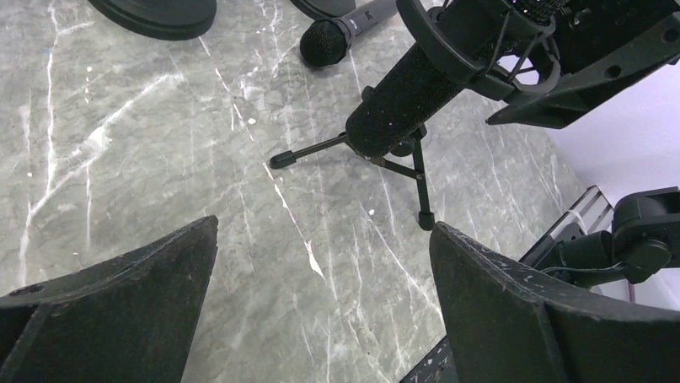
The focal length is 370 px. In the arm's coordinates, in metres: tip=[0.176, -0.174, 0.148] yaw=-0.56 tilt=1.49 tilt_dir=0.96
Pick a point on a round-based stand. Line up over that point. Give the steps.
Round-based stand: at (163, 8)
Going straight down, the gripper lands at: (221, 304)
Offset right in the image ≈ -0.104 m
Offset up in the image ≈ 0.235 m
Image right, in the arm's axes = (cos(yaw), sin(yaw)) = (cos(-0.56), sin(-0.56)) = (0.847, -0.531)
Image up, in the arm's axes = (-sin(yaw), cos(yaw)) = (0.531, 0.847)
Move = offset right × image right + offset up × image up = -0.104 × (0.847, -0.531) + 0.235 × (0.531, 0.847) = (0.037, 0.254) m
Goal = tip + move = (0.176, -0.174) + (0.037, 0.254) = (0.213, 0.080) m
Distance to move = √(0.037² + 0.254²) = 0.257 m
Lined up already (within 0.02 m)? 0.257 ≥ 0.02, so no
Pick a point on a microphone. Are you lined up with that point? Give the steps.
Microphone: at (329, 36)
Going straight down, the gripper lands at: (221, 304)
Offset right in the image ≈ 0.046 m
Offset up in the image ≈ 0.269 m
Image right, in the arm's axes = (cos(yaw), sin(yaw)) = (cos(-0.56), sin(-0.56)) = (0.847, -0.531)
Image up, in the arm's axes = (-sin(yaw), cos(yaw)) = (0.531, 0.847)
Move = offset right × image right + offset up × image up = 0.046 × (0.847, -0.531) + 0.269 × (0.531, 0.847) = (0.182, 0.203) m
Goal = tip + move = (0.176, -0.174) + (0.182, 0.203) = (0.358, 0.029) m
Distance to move = √(0.182² + 0.203²) = 0.273 m
Lined up (within 0.02 m)? 0.273 ≥ 0.02, so no
